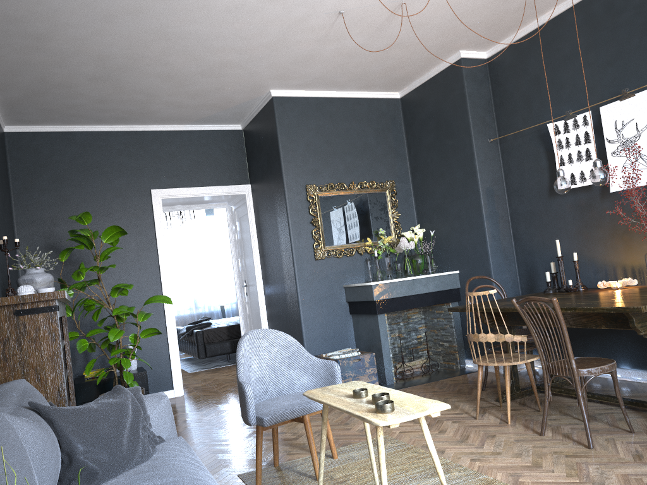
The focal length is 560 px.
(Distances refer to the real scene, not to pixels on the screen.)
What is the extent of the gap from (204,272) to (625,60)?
830cm

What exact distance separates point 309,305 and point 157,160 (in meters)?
2.41

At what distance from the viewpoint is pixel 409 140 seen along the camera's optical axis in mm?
6153

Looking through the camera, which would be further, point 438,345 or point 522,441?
point 438,345

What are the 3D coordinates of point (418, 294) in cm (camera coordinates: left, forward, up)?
(-92, 541, -42)

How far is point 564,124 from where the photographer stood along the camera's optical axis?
4492mm

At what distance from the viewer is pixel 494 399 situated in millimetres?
4205

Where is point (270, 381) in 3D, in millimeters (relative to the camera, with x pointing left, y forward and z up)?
(312, 3310, -767)

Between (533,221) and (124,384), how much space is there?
3.89m

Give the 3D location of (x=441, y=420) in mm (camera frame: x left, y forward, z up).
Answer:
(-802, 3811, -1153)

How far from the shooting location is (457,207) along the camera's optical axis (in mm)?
5508

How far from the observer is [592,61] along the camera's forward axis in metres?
4.31

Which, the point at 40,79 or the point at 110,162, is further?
the point at 110,162

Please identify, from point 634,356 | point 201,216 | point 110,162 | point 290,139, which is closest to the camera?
point 634,356

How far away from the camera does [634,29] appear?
3.98m

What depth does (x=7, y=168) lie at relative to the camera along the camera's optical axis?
18.4 feet

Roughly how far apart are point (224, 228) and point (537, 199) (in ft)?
23.9

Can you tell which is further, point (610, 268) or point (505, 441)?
point (610, 268)

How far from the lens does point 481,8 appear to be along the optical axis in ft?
14.4

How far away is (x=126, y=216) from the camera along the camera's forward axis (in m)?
6.06

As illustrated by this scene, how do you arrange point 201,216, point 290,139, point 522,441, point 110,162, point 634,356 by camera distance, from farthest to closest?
point 201,216 → point 110,162 → point 290,139 → point 634,356 → point 522,441

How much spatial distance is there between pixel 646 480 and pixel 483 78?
390cm

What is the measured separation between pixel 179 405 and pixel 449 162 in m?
3.61
